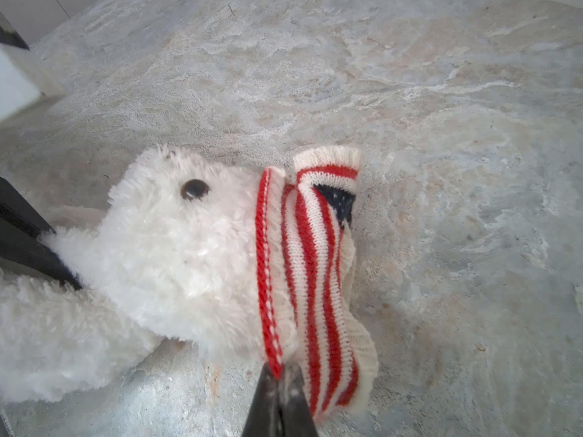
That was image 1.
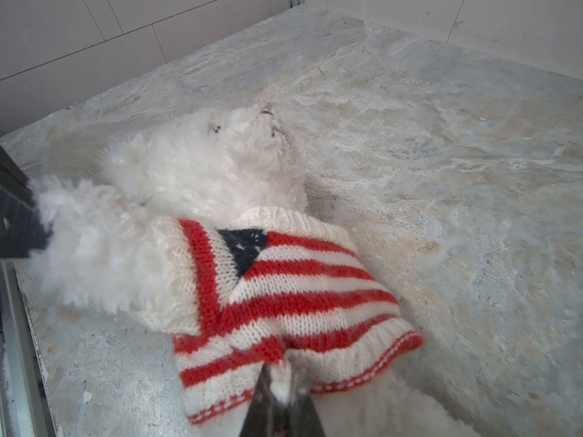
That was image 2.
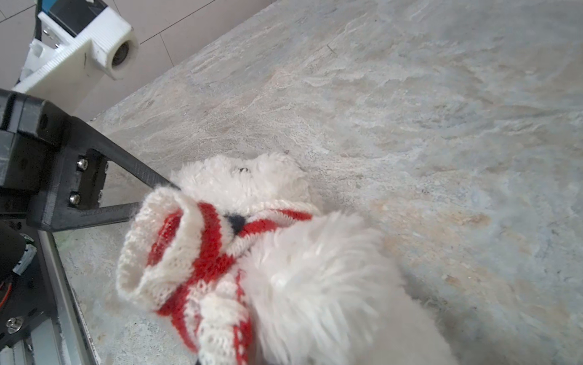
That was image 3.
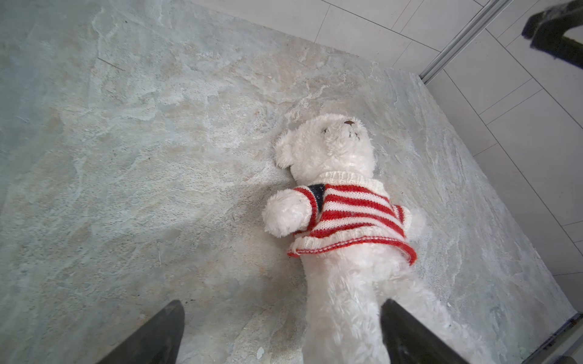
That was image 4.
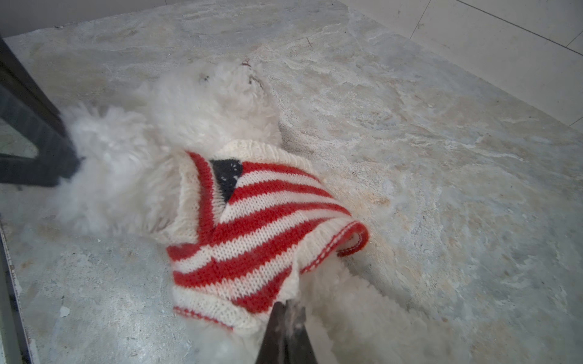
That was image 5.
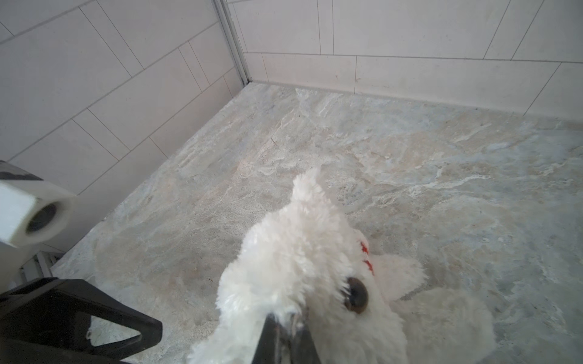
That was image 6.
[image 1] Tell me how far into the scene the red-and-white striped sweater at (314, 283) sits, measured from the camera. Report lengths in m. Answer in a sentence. Relative to the camera, the red-and-white striped sweater at (314, 283) sits at a depth of 0.106 m.
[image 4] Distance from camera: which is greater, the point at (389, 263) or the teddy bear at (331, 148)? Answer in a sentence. As for the point at (389, 263) and the teddy bear at (331, 148), the farther away is the teddy bear at (331, 148).
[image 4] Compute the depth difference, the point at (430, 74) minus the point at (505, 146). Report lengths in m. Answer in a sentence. Seen from the camera, the point at (430, 74) lies further off than the point at (505, 146) by about 0.146 m.
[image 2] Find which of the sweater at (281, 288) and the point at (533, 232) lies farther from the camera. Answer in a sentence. Given the sweater at (281, 288) and the point at (533, 232), the farther one from the lens is the point at (533, 232).
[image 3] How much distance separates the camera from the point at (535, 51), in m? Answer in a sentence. The camera's distance to the point at (535, 51) comes out to 0.420 m.
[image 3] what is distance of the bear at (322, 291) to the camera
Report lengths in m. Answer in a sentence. From where the picture was taken, the bear at (322, 291) is about 0.077 m away.
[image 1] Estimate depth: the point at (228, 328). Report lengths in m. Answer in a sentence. The distance between the lens and the point at (228, 328) is 0.108 m.
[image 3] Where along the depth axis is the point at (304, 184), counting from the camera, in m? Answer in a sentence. The picture puts the point at (304, 184) at a depth of 0.177 m.
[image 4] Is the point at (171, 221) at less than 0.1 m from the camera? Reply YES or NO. NO
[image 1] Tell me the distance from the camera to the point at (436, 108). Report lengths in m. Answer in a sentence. The point at (436, 108) lies at roughly 0.290 m from the camera.
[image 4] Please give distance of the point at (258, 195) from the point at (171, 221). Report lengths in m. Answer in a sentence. From the point at (258, 195) to the point at (171, 221) it is 0.108 m.
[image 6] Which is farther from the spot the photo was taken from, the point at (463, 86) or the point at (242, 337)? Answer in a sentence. Of the point at (463, 86) and the point at (242, 337), the one sitting further away is the point at (463, 86).
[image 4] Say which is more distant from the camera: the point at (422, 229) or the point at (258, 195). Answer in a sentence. Between the point at (422, 229) and the point at (258, 195), the more distant from the lens is the point at (422, 229).
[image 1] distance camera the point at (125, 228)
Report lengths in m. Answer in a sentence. The estimated depth of the point at (125, 228) from the camera is 0.127 m.
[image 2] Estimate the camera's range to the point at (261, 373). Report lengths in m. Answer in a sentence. The z-distance from the camera to the point at (261, 373) is 0.078 m.
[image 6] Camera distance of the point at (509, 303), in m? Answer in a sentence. From the lens, the point at (509, 303) is about 0.235 m away.
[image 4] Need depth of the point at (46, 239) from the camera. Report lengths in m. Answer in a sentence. Along the camera's viewing axis, the point at (46, 239) is 0.181 m out.
